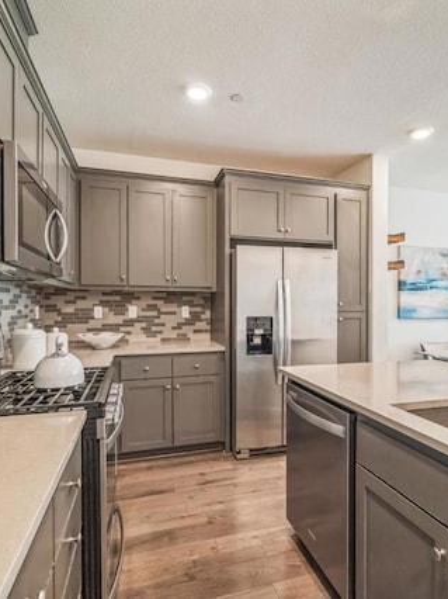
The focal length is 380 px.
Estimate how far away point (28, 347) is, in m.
2.119
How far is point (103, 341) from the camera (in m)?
3.092
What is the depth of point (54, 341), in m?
2.459
